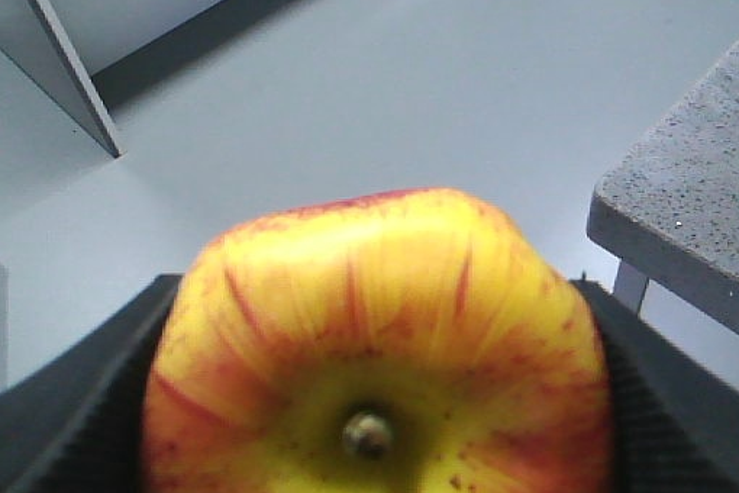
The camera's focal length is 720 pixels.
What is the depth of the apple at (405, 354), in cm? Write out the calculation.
Real span ~ 5.7 cm
Edges: (155, 354), (603, 354)
Span in the image = 603 - 155 = 448 px
Distance from the camera = focal length * real span / span in the image = 720 * 5.7 / 448 = 9.2 cm
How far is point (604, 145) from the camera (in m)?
1.55
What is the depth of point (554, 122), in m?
1.61
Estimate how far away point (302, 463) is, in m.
0.09
